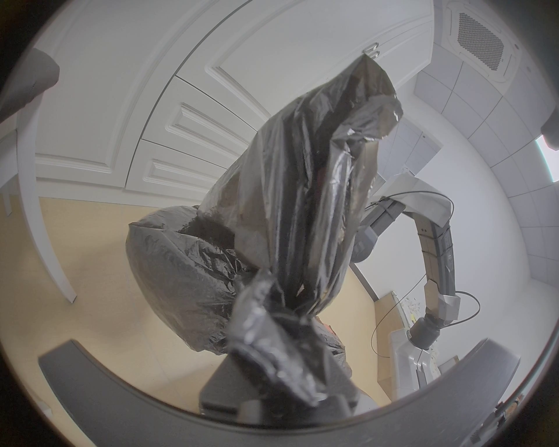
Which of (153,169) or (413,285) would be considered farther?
(413,285)

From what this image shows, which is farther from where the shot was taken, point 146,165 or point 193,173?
point 193,173

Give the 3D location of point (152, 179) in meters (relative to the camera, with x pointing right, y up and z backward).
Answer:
(-0.413, 0.148, -0.392)

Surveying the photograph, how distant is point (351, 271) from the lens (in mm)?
2023

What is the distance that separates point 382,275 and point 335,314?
4.502ft

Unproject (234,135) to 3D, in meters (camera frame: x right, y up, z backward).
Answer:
(-0.148, 0.298, -0.448)

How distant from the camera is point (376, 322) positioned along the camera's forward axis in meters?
1.446

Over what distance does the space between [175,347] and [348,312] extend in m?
1.294

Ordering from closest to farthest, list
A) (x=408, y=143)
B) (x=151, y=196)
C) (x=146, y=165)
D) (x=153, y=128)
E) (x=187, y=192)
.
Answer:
1. (x=153, y=128)
2. (x=146, y=165)
3. (x=151, y=196)
4. (x=187, y=192)
5. (x=408, y=143)

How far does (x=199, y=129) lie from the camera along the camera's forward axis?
364mm

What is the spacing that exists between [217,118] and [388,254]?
7.647 feet

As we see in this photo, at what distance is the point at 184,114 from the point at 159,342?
0.585 meters

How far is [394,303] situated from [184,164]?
7.857 ft

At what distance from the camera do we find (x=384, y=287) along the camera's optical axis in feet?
5.879

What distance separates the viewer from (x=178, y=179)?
0.463 metres

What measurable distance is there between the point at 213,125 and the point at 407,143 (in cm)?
433.4

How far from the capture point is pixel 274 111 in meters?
0.448

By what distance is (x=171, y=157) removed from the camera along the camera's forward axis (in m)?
0.382

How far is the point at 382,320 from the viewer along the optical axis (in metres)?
1.397

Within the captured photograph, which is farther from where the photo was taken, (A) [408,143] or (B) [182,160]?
(A) [408,143]

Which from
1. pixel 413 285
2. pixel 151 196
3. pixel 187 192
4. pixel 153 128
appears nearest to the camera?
pixel 153 128

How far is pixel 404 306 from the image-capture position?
1.393 m

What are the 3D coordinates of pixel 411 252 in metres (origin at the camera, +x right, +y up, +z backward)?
(1.780, -0.380, -1.595)
